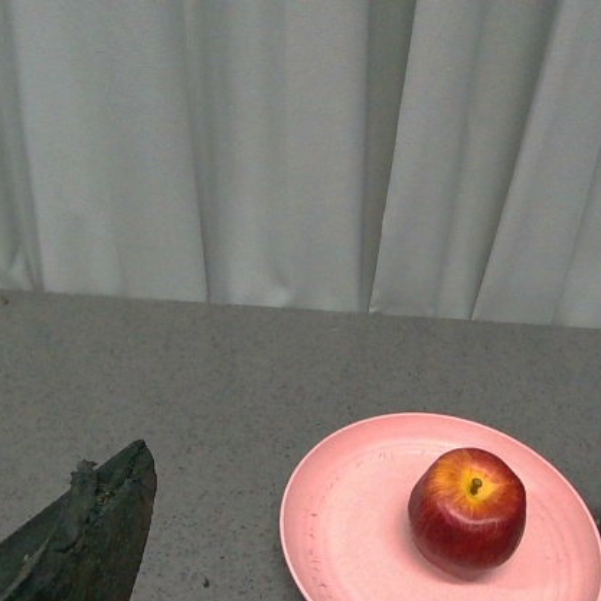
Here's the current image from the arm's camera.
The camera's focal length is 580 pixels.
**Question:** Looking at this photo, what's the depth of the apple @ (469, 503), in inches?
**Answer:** 14.4 in

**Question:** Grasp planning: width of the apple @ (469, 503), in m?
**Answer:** 0.082 m

